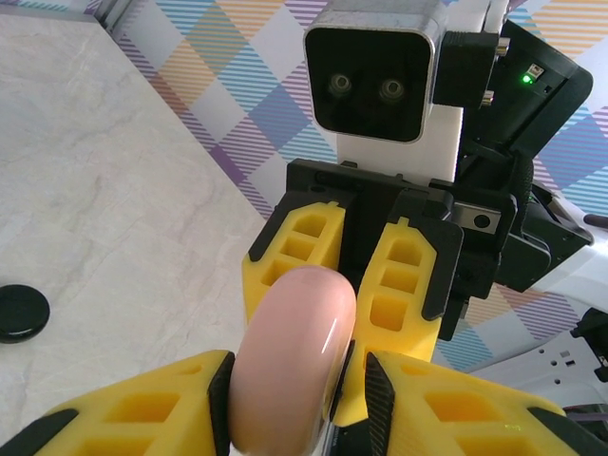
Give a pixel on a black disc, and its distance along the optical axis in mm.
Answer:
(21, 312), 302 mm

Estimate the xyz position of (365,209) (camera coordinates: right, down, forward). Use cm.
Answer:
(2.8, -0.8, 15.7)

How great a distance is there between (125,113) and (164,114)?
0.084 metres

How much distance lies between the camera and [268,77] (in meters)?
0.669

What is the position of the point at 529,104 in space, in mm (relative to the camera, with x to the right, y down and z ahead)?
(114, -61, 182)

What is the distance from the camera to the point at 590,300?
279 mm

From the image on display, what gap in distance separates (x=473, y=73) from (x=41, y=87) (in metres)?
0.531

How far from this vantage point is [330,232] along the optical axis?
0.430ft

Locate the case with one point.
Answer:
(290, 361)

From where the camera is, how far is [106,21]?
0.670 m

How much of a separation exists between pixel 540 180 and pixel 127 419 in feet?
2.293

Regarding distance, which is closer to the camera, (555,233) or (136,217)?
(555,233)

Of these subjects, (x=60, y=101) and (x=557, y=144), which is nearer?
(x=60, y=101)

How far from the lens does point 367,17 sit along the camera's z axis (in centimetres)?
11.1

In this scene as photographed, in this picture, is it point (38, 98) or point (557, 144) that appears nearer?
point (38, 98)

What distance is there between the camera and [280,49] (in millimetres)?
645

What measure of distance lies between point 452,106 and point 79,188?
1.411 ft

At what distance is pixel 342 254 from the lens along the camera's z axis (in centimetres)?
15.6

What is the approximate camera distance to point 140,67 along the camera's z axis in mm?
723
